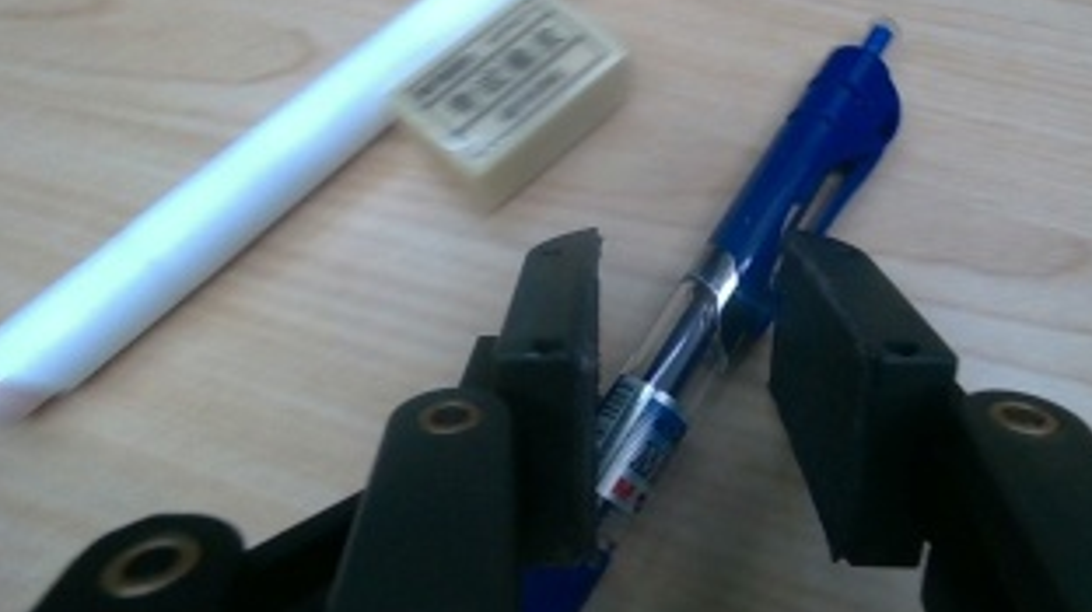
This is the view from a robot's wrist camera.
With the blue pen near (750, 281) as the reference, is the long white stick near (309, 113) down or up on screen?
up
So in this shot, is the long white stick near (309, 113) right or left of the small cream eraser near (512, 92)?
left
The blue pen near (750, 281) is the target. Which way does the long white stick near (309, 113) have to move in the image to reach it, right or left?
right
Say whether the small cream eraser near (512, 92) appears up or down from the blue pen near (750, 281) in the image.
up
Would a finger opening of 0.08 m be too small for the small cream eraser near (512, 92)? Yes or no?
no
